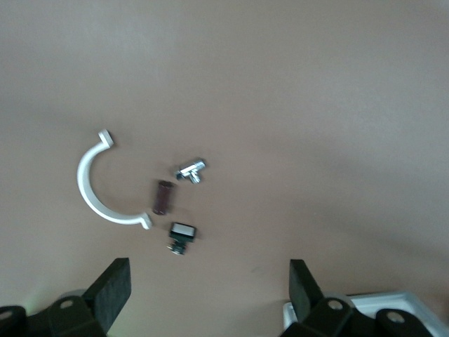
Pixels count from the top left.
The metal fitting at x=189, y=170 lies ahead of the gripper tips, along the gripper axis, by 34cm.
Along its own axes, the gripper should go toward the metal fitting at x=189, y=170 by 6cm left and 3cm up.
